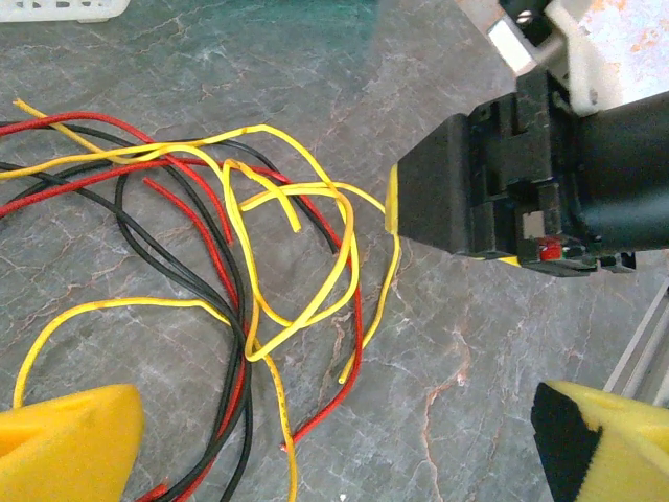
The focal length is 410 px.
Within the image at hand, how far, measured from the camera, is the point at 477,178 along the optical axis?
16.4 cm

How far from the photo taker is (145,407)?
163 millimetres

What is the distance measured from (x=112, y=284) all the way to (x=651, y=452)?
18.5cm

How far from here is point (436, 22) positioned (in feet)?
1.430

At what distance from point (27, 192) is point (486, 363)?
25.7 cm

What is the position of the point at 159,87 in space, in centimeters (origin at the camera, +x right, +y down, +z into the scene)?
(-9.8, -9.5, 23.6)

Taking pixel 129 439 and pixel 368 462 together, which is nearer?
pixel 129 439

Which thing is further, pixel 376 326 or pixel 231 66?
pixel 231 66

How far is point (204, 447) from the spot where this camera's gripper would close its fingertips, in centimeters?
9.9

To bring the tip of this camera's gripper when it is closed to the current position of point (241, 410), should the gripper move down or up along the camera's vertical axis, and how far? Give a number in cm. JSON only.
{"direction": "down", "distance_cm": 3.2}

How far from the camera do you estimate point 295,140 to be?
251mm

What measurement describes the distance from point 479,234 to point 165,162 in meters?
0.153

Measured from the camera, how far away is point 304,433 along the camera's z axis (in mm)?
183

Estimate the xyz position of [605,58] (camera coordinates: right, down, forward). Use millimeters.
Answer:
(306, -215, 451)

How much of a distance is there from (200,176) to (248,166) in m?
0.026

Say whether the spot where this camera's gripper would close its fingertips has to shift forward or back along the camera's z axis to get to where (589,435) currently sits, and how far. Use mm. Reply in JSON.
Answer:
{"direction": "back", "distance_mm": 20}

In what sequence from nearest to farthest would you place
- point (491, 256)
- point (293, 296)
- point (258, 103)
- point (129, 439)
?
1. point (129, 439)
2. point (491, 256)
3. point (293, 296)
4. point (258, 103)

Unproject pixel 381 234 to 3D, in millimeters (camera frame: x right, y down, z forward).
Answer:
(33, -11, 261)

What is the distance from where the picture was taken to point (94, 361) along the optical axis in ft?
0.532

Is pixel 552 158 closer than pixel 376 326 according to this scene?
Yes

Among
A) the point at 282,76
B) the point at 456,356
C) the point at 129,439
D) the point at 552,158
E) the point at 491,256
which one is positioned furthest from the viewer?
the point at 282,76

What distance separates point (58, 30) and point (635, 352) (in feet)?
1.485

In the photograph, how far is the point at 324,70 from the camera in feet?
1.021

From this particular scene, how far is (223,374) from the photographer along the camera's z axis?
18.1 centimetres

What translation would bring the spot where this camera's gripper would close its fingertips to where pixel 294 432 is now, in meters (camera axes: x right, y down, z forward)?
(-0.017, 0.046, 0.090)

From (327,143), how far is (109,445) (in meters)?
0.228

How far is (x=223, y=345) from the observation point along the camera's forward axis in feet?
0.615
